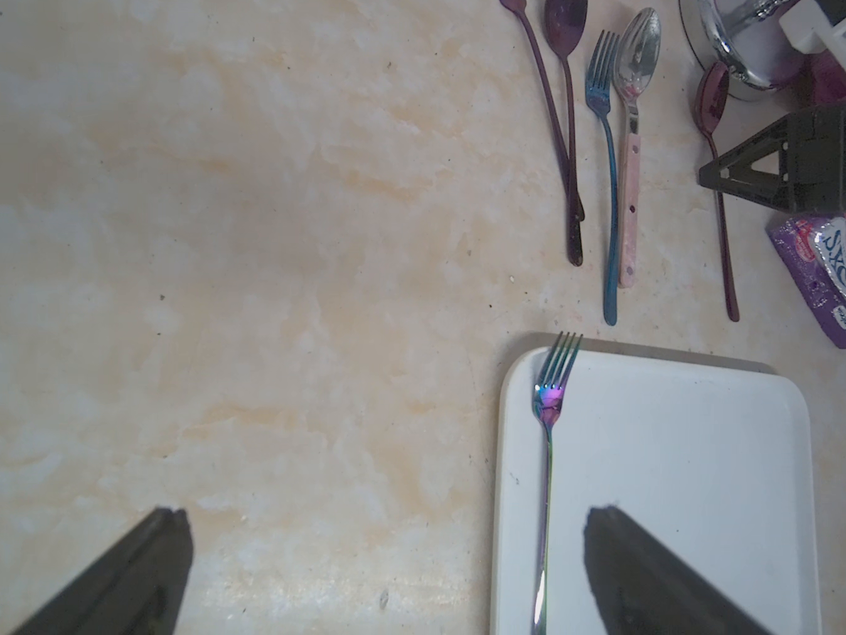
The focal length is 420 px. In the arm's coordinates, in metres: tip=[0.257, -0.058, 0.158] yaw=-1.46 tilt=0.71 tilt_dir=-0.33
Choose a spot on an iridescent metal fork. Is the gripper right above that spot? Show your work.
Iridescent metal fork: at (548, 401)
Spot straight below the gripper: (279, 414)
Error right in the picture ~ 0.170 m
Error up in the picture ~ -0.001 m
Picture right, in the arm's axes = (cos(yaw), sin(yaw)) = (cos(-1.46), sin(-1.46)) = (0.111, -0.994)
Picture up, in the arm's axes = (-sin(yaw), cos(yaw)) = (0.994, 0.111)
Move = error right * picture right + error up * picture up = 0.170 * (0.111, -0.994) + (-0.001) * (0.994, 0.111) = (0.018, -0.169) m
Target = tip + move = (0.257, -0.058) + (0.018, -0.169) = (0.275, -0.227) m
Distance to move = sqrt(0.018**2 + (-0.169)**2) = 0.170 m
Lined up (within 0.02 m)? 0.170 >= 0.02, so no
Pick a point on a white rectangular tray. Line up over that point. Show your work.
White rectangular tray: at (671, 501)
Spot straight below the gripper: (279, 414)
Error right in the picture ~ 0.282 m
Error up in the picture ~ -0.073 m
Picture right, in the arm's axes = (cos(yaw), sin(yaw)) = (cos(-1.46), sin(-1.46)) = (0.111, -0.994)
Picture up, in the arm's axes = (-sin(yaw), cos(yaw)) = (0.994, 0.111)
Move = error right * picture right + error up * picture up = 0.282 * (0.111, -0.994) + (-0.073) * (0.994, 0.111) = (-0.041, -0.288) m
Target = tip + move = (0.257, -0.058) + (-0.041, -0.288) = (0.216, -0.346) m
Distance to move = sqrt((-0.041)**2 + (-0.288)**2) = 0.291 m
Lined up already (within 0.02 m)? 0.291 >= 0.02, so no
